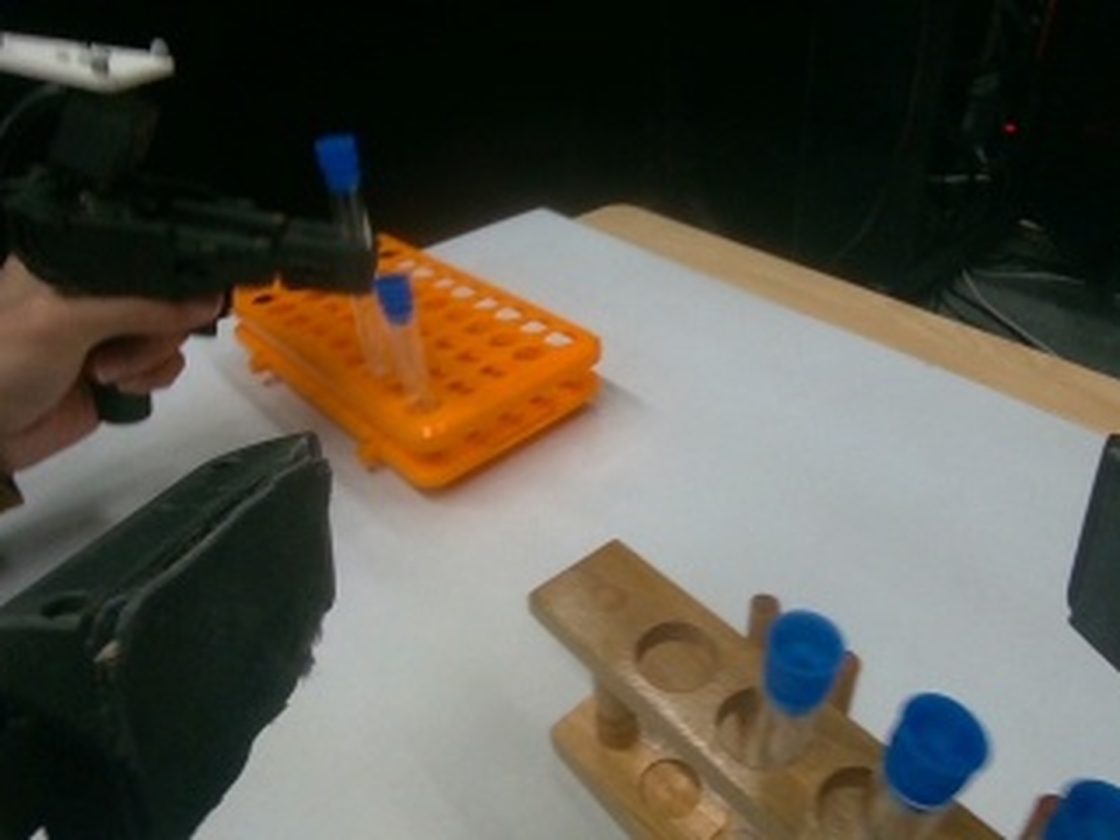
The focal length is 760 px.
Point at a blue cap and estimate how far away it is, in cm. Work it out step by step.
Pixel: (939, 743)
Opposite edges: (892, 787), (969, 710)
Apparent size = √((969 - 892)² + (787 - 710)²) = 109 px
Actual size ≈ 2.1 cm
Distance from the camera = focal length · actual size / apparent size = 760 · 2.1 / 109 = 14.6 cm
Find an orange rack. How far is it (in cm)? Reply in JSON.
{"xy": [512, 358], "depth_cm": 40.6}
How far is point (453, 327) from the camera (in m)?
0.437
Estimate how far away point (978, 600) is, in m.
0.321
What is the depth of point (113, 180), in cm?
30.9
